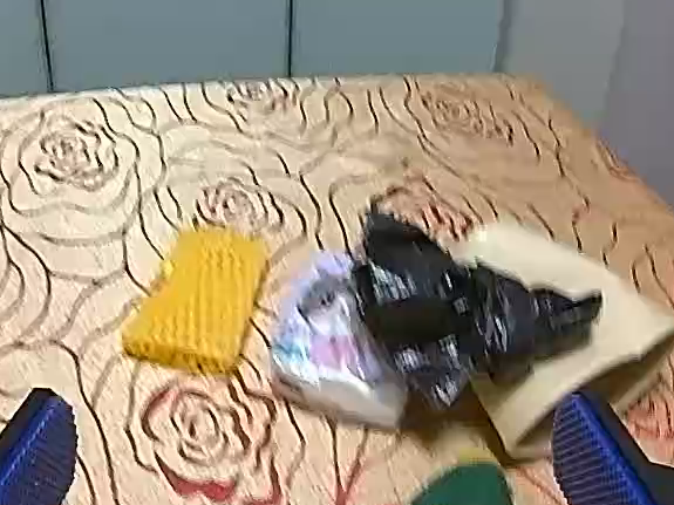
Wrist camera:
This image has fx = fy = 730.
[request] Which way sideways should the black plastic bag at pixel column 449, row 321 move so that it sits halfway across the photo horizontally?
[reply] left
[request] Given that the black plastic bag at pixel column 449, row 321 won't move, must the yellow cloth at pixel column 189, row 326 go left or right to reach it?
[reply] right
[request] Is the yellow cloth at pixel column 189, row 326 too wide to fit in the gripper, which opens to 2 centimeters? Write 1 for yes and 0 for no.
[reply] 1
